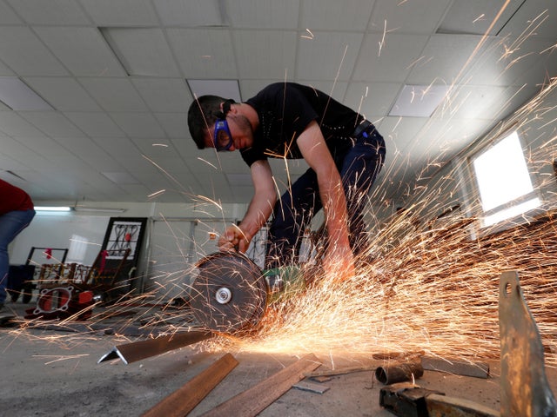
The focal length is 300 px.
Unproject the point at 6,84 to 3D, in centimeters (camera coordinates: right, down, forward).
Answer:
(-330, -151, 377)

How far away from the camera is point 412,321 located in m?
1.49

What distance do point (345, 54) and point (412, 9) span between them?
693 millimetres

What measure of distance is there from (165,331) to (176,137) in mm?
3642

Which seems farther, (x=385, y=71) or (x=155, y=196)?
(x=155, y=196)

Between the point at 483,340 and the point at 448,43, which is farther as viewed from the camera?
the point at 448,43

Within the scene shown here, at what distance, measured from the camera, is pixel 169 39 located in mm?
2997

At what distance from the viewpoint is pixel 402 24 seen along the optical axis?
9.02 feet

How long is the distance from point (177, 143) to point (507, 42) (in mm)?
4462

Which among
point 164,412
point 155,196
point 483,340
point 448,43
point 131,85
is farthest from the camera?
point 155,196

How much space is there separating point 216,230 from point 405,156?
5.01 m

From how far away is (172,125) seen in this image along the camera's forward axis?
14.8 ft

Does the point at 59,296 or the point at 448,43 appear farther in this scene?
the point at 448,43

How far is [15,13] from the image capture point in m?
2.78

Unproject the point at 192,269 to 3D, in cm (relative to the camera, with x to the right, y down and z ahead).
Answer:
(-41, 29, 147)

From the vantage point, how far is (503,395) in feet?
1.71

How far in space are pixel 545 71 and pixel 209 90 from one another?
3801 mm

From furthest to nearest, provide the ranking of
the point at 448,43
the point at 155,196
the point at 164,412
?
1. the point at 155,196
2. the point at 448,43
3. the point at 164,412

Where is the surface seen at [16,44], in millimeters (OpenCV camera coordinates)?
(-2648, -1657, 3131)

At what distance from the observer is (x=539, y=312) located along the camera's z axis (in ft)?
5.27

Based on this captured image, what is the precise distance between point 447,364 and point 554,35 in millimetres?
3512

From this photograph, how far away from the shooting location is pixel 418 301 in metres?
1.54

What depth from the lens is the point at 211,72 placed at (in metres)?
3.43
